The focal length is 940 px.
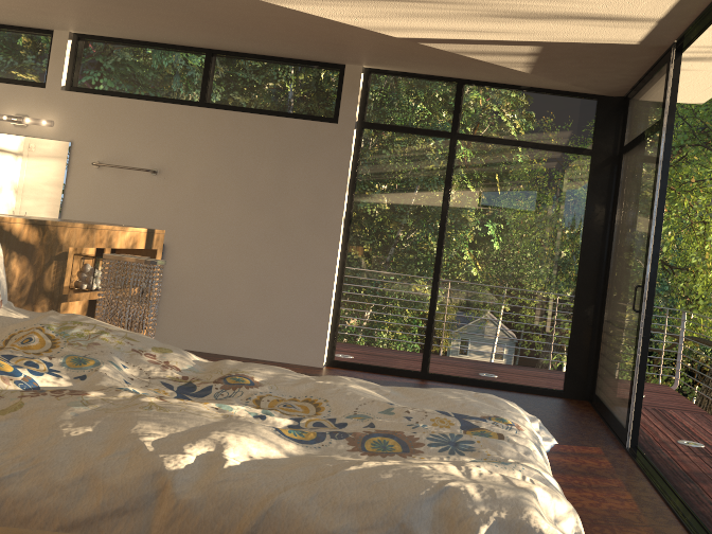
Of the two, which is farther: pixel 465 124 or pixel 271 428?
pixel 465 124

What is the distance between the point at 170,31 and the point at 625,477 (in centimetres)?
432

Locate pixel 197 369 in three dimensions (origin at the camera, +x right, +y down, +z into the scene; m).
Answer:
(-0.49, 0.31, 2.99)

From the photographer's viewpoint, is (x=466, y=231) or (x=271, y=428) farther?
(x=466, y=231)

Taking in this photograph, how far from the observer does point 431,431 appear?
93.8 inches

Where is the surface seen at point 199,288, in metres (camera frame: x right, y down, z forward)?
(-1.26, 0.17, 7.80)

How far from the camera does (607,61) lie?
6.04m

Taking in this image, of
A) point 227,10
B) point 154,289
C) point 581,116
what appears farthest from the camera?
point 581,116

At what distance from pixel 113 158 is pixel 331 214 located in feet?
6.09

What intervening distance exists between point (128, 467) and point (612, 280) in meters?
5.65

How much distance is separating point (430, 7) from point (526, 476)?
3.14 m

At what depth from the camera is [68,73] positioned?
26.3 feet

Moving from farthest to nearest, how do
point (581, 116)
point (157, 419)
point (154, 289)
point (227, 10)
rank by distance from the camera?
point (581, 116) > point (227, 10) > point (154, 289) > point (157, 419)

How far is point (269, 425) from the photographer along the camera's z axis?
2.35 metres

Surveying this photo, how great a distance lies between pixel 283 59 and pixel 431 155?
4.81 feet

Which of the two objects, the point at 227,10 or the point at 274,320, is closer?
the point at 227,10

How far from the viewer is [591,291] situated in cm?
748

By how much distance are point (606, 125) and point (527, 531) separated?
20.4 ft

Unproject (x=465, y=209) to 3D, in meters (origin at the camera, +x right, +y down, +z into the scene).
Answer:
(0.90, -0.47, 7.62)

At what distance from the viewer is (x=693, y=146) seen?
12098mm

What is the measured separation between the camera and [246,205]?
774cm

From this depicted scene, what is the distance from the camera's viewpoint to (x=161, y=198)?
7.83m

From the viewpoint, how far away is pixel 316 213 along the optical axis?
7669 millimetres
